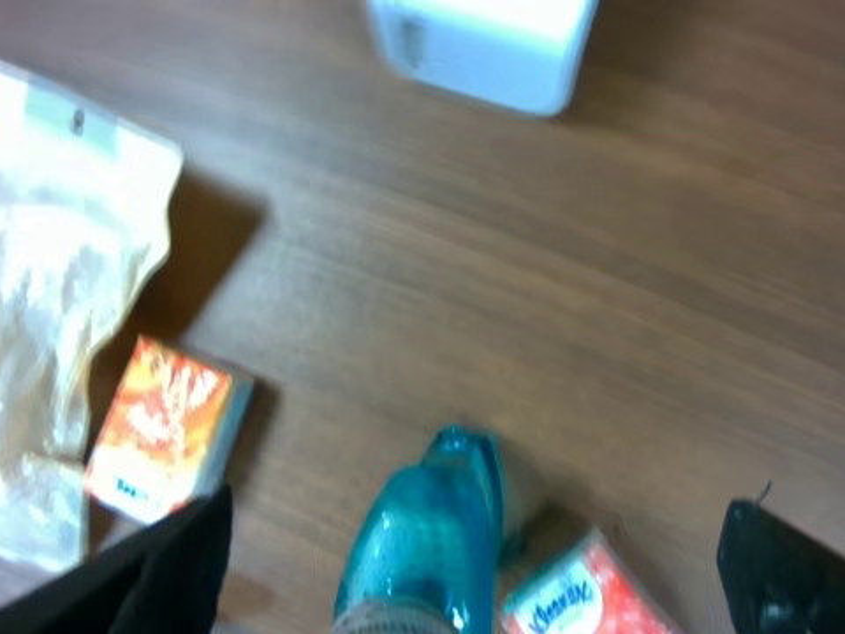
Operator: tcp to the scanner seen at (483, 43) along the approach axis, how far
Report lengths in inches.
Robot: 7.3
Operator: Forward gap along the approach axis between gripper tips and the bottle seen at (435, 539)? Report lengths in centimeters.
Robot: 2.7
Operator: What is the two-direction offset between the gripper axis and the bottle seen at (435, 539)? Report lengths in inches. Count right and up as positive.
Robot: -0.3, -1.2
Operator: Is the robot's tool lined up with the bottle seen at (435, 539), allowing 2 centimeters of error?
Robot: No.
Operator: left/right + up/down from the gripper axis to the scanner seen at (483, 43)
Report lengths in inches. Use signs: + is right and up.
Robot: 0.1, 3.0
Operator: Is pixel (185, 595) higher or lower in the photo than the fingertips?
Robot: Lower.
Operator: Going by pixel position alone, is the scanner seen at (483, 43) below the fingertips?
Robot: No.
